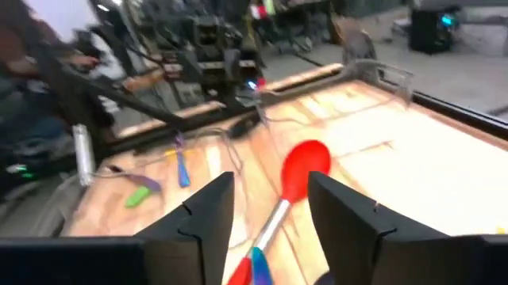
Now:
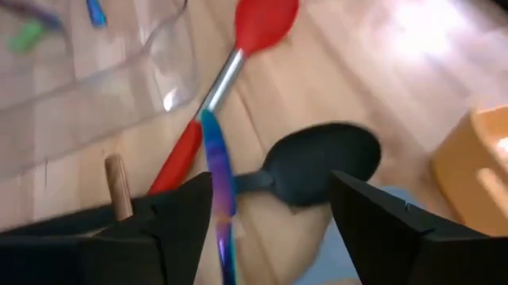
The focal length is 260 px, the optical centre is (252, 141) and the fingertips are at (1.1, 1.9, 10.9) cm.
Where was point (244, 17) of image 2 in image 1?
[288, 173]
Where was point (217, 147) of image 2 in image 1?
[263, 278]
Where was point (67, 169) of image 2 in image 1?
out of view
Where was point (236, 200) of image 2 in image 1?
out of view
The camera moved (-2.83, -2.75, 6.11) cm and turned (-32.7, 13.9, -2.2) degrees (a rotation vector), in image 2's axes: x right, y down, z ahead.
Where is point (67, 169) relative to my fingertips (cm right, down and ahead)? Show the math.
Same point in image 1: out of view, so can't triangulate
Estimated depth ≈ 24.9 cm
Right of the camera ≈ -18.0 cm
Down from the camera ≈ 2.7 cm
Offset = (right, down, depth) - fingertips = (-18.0, 2.7, 24.9) - (1.1, 1.9, 10.9) = (-19.1, 0.8, 14.0) cm
Between the fingers? no
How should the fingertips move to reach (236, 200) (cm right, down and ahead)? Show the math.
Same point in image 1: out of view, so can't triangulate
Estimated depth ≈ 23.0 cm
Right of the camera = (x - centre x) * depth / focal length = (236 - 252) * 23.0 / 260 = -1.4 cm
Down from the camera = (y - centre y) * depth / focal length = (200 - 141) * 23.0 / 260 = 5.2 cm
Offset = (right, down, depth) - fingertips = (-1.4, 5.2, 23.0) - (1.1, 1.9, 10.9) = (-2.5, 3.3, 12.1) cm
Between the fingers? no
